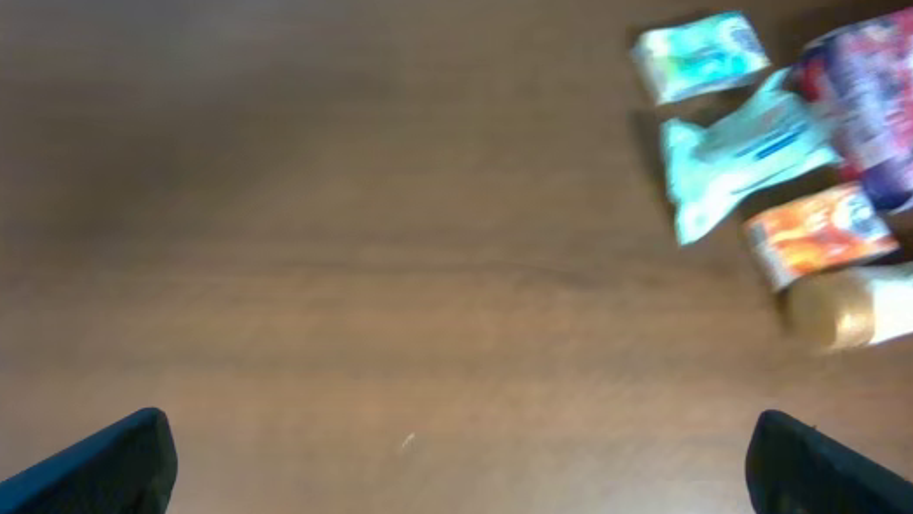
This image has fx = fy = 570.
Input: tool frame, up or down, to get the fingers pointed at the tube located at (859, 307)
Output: down
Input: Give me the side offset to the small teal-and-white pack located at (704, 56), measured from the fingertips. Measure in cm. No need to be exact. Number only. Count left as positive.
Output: -18
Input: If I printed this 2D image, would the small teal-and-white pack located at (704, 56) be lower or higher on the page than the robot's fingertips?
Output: higher
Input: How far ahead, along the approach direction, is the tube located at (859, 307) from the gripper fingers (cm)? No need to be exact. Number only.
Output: 22
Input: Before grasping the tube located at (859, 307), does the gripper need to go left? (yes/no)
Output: no
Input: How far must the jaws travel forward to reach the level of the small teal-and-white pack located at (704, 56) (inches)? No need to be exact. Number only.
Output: 14
